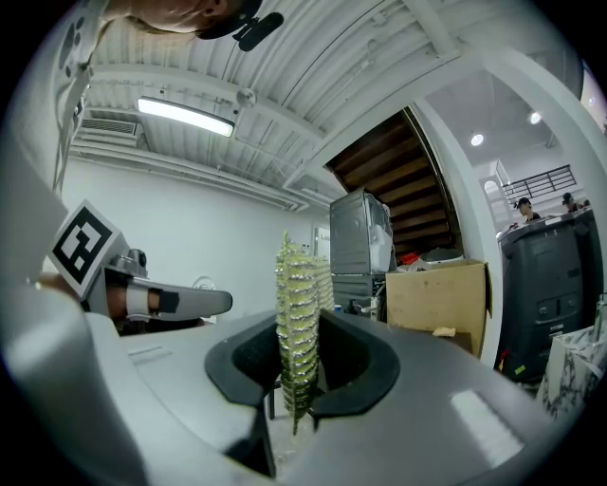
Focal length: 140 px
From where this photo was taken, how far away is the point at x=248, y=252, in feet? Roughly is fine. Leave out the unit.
8
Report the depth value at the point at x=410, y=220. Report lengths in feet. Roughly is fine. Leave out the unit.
7
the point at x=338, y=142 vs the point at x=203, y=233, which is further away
point at x=203, y=233
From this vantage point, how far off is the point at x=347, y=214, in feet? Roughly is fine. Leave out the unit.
5
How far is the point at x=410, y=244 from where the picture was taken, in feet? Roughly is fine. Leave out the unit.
7
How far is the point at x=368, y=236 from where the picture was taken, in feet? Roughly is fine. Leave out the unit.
4
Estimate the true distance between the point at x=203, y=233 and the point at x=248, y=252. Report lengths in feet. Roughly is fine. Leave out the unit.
3
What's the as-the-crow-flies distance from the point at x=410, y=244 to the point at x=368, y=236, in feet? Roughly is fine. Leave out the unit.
6
